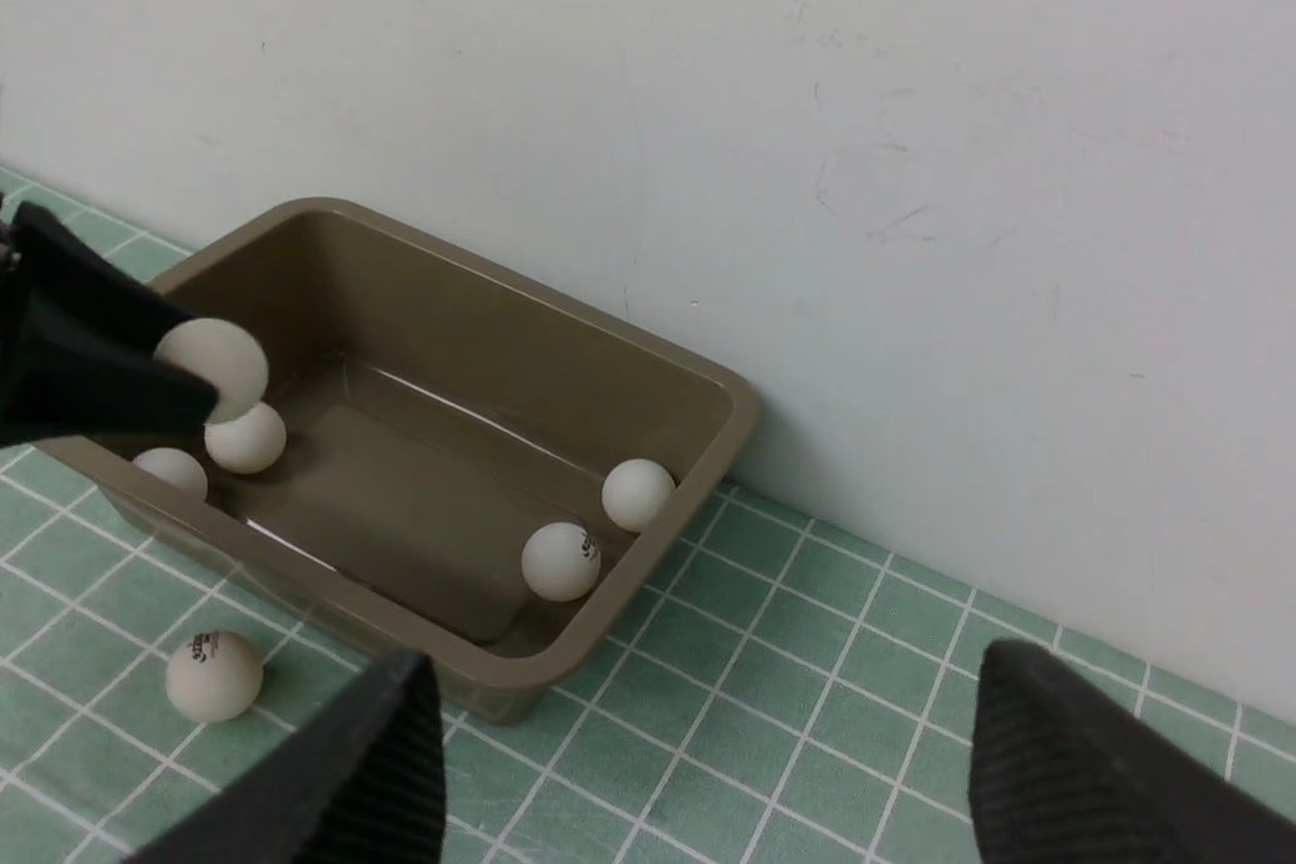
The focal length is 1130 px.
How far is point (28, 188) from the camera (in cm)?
76.7
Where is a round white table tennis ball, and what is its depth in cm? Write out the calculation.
Location: (204, 345)
Edge pixels: (183, 322), (252, 406)
Span in the image = √((252 − 183)² + (406 − 322)²) = 109 px
Real span ≈ 3.9 cm
Distance from the camera = focal length × real span ÷ span in the image = 1130 × 3.9 ÷ 109 = 40.4 cm
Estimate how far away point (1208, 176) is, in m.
0.440
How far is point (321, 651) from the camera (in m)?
0.536
